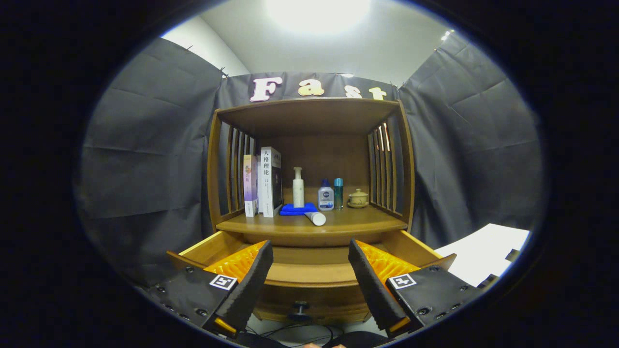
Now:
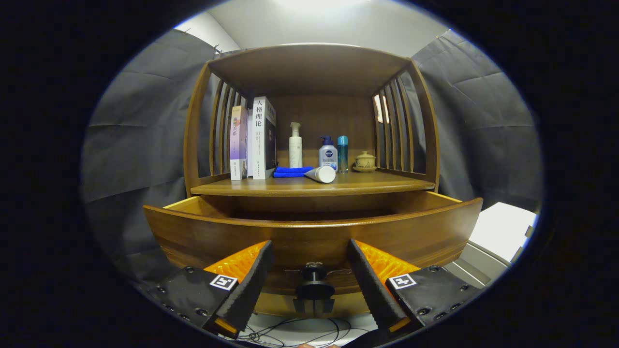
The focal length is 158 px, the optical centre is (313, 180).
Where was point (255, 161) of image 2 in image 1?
[264, 203]
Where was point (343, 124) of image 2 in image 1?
[341, 162]
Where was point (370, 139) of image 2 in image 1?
[364, 175]
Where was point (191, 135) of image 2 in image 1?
[211, 176]
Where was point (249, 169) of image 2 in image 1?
[260, 207]
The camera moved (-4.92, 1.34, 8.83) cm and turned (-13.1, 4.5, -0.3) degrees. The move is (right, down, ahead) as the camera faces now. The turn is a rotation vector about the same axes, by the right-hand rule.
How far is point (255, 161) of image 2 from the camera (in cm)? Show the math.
Match in image 1: (264, 203)
Lens distortion: small
Without the rotation = (264, 203) rotated by (13.1, -4.5, 0.3) degrees = (250, 167)
Disparity in y = 167 - 161 = 6 px, too small to triangulate
Depth by eye ≈ 39.5 cm
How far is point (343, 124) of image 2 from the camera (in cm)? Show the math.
Match in image 1: (341, 162)
Lens distortion: too large to triangulate
Depth by eye ≈ 58.5 cm
